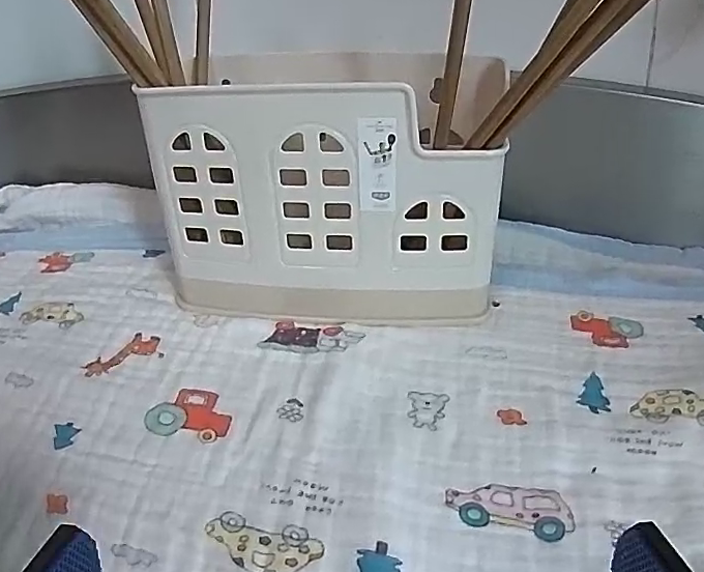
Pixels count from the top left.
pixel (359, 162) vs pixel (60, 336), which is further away Pixel (60, 336).
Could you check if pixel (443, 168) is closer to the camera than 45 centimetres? Yes.
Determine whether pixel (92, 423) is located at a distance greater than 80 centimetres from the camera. No.
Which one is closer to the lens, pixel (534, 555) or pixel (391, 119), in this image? Pixel (534, 555).
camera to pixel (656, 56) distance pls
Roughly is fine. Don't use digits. Forty centimetres.
